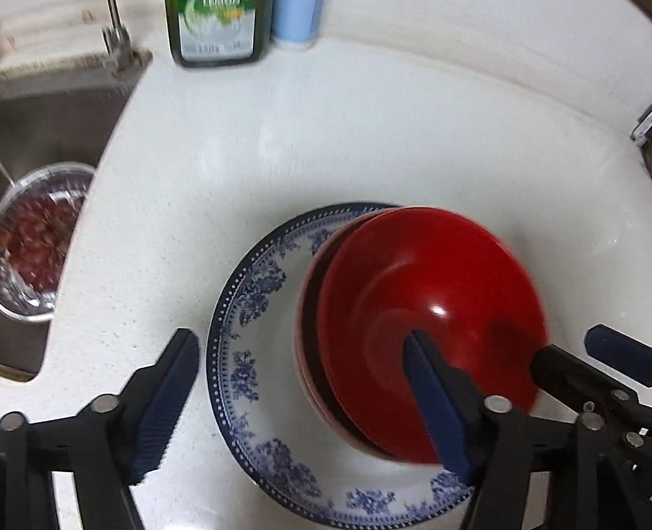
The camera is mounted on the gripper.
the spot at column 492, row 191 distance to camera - 30.5 cm.
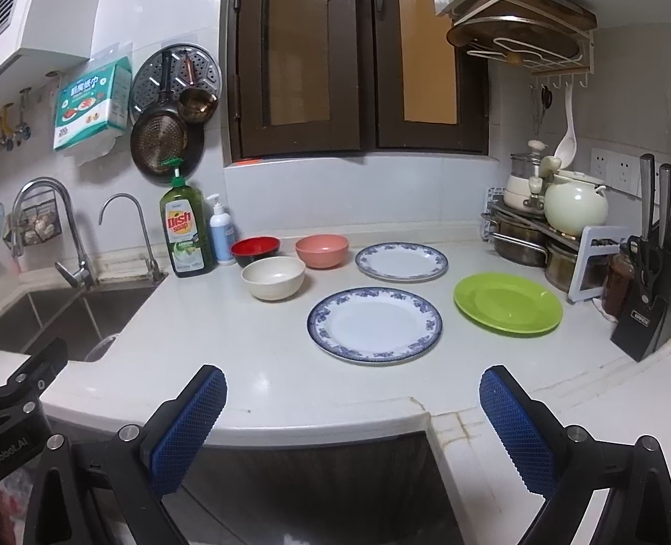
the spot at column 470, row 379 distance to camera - 34.6 cm.
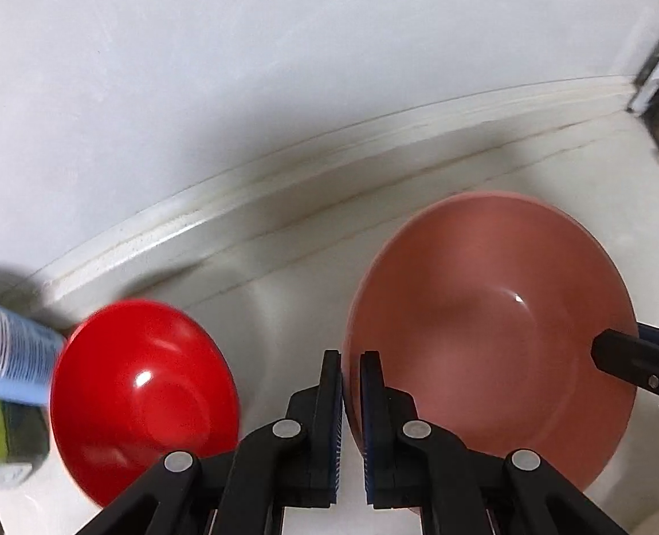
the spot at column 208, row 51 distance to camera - 12.4 cm.
